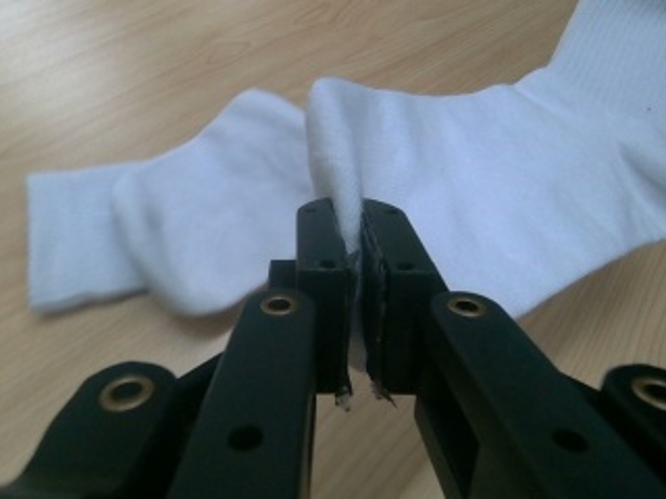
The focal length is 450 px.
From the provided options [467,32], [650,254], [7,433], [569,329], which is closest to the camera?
[7,433]

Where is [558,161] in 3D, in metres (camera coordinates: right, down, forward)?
(0.083, -0.033, 0.169)

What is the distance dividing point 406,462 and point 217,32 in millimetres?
265

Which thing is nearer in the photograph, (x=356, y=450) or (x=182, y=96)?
(x=356, y=450)

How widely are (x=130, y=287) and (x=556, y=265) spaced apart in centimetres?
16.1

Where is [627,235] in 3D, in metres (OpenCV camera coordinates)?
(0.102, -0.005, 0.159)

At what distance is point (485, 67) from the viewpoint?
298mm

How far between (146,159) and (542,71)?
18.8 cm

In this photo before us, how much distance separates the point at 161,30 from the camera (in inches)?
10.88

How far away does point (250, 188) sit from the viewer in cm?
22.1

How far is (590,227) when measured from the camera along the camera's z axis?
0.499 feet

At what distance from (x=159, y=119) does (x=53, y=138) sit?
53 mm

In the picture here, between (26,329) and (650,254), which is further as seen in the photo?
(650,254)

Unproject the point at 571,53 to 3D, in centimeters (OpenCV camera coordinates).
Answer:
(10.5, -8.7, 20.3)

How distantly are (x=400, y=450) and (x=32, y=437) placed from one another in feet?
0.436

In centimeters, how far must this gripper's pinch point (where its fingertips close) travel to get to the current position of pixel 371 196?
3.0

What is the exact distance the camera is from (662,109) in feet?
0.624

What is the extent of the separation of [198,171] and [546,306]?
6.93 inches

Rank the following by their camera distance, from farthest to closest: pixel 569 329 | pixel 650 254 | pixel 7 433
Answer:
1. pixel 650 254
2. pixel 569 329
3. pixel 7 433

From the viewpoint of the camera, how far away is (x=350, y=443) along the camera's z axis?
0.169 metres

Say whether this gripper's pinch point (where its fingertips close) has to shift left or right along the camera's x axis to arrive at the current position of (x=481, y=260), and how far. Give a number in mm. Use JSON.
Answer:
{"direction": "right", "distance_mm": 42}

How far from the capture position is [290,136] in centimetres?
22.9

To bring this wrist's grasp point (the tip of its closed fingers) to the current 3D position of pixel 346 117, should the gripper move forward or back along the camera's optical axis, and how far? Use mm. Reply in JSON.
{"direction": "forward", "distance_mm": 30}

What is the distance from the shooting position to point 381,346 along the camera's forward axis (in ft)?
0.282

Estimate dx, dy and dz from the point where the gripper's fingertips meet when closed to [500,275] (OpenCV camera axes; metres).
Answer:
(0.047, 0.012, 0.022)

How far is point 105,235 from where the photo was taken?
0.198 metres
